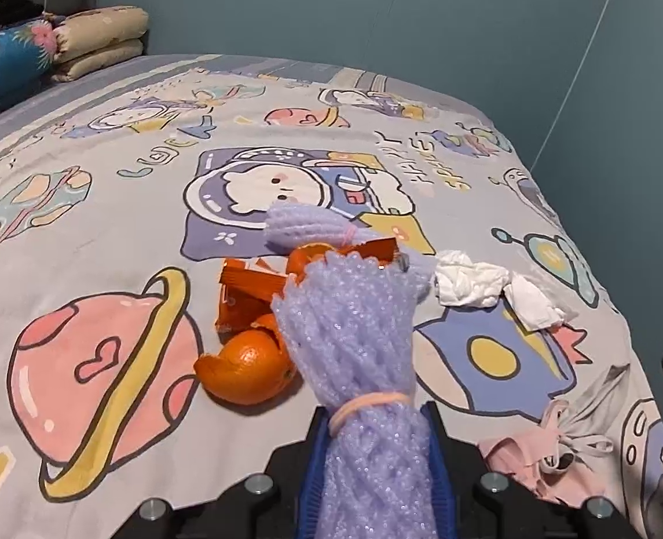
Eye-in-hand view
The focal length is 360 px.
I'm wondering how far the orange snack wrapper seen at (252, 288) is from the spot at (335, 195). 21.7 cm
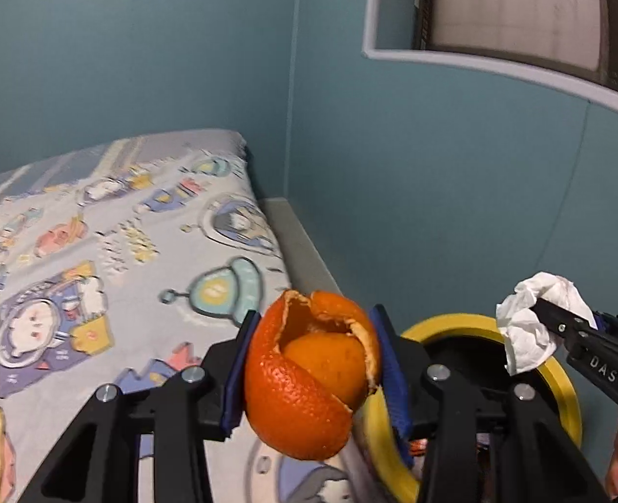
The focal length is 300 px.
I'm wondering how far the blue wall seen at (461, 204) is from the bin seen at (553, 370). 35.6 cm
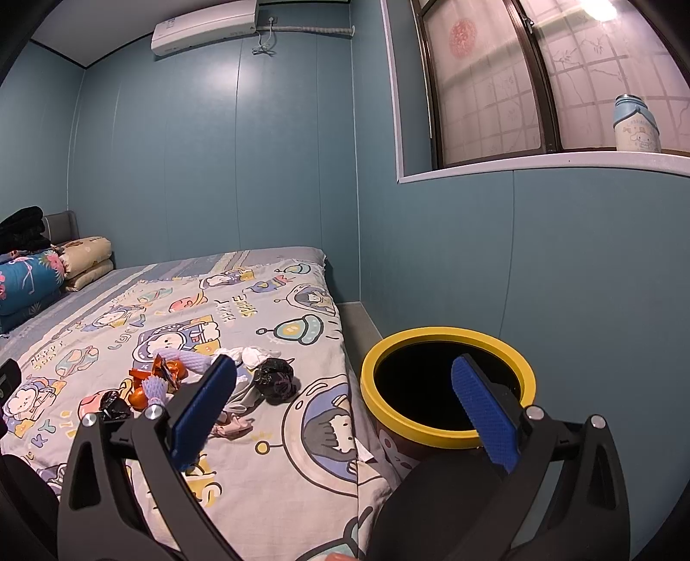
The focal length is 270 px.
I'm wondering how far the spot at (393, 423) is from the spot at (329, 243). 168.0 cm
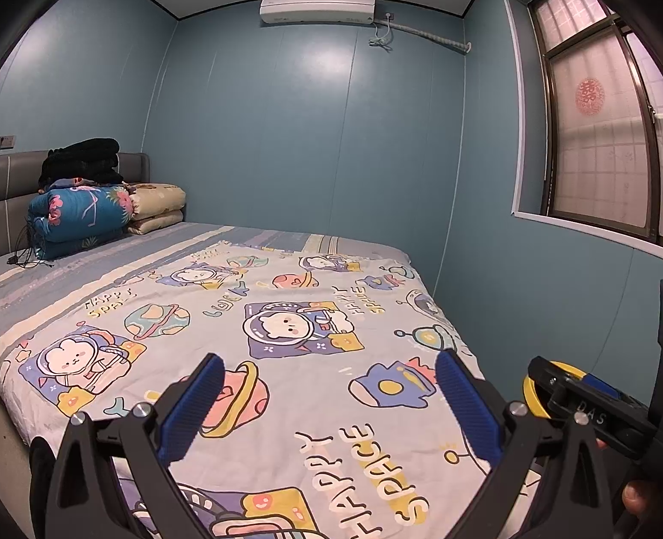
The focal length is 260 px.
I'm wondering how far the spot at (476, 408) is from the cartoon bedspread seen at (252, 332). 54.4 cm
